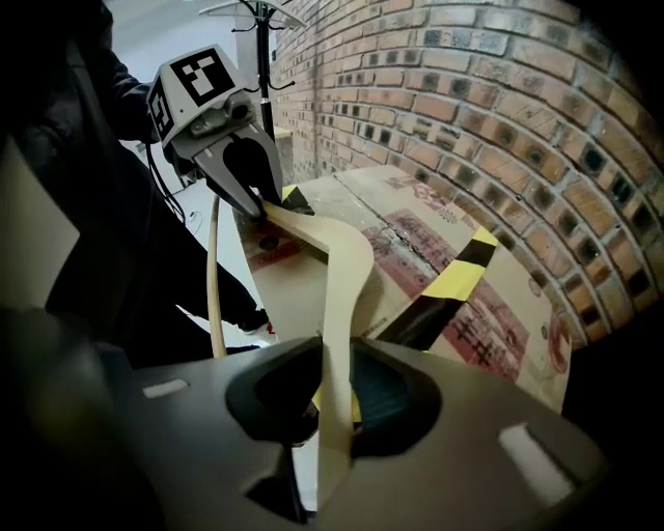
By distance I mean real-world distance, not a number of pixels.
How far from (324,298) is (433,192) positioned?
0.327 m

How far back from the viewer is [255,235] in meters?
0.194

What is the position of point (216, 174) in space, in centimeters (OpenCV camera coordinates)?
(-12.0, -8.9, 12.5)

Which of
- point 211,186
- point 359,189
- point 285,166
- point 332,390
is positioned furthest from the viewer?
point 285,166

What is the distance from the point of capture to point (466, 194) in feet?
0.901

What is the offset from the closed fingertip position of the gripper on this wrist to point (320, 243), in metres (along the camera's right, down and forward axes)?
(-0.007, -0.071, 0.037)

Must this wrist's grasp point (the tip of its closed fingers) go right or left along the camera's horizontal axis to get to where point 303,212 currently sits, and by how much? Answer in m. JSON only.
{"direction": "left", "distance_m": 0.040}

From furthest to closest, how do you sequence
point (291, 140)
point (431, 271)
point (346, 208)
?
point (291, 140) → point (346, 208) → point (431, 271)

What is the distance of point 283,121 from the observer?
41.15 inches

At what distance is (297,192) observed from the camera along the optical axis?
255mm

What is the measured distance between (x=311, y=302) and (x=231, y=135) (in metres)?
0.207

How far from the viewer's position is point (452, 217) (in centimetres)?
24.9

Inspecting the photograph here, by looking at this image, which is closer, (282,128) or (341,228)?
(341,228)

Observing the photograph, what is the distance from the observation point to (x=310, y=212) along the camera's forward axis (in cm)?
22.8

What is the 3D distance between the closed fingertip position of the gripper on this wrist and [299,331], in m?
0.034

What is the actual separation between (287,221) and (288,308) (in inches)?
3.69

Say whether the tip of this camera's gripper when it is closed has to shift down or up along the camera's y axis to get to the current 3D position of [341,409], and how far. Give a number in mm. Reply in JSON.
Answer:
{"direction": "down", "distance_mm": 51}

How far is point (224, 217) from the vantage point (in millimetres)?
1513

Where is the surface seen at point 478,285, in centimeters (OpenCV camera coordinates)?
(19.5, 3.2, 16.8)

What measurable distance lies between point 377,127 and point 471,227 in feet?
1.362

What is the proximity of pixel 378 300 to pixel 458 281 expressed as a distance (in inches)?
4.51

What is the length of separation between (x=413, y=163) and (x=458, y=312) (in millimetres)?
396

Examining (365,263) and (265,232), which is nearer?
(365,263)

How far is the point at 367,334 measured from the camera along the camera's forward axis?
0.135 m

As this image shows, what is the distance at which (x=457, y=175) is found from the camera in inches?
10.83

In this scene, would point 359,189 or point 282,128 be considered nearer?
point 359,189

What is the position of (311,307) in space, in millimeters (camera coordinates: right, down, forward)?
(-22, 43, 145)
